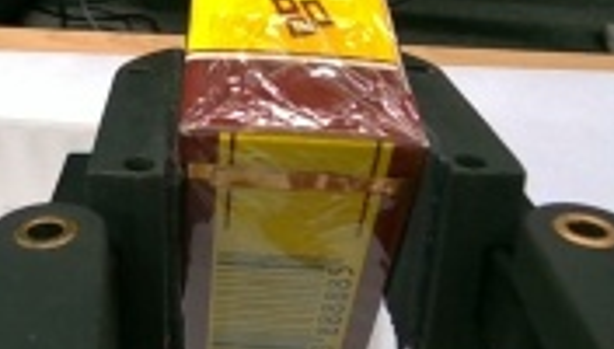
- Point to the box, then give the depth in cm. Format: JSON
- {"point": [287, 172], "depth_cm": 8.1}
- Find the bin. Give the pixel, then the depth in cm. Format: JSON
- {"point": null, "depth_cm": null}
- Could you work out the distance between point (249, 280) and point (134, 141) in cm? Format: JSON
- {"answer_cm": 2.3}
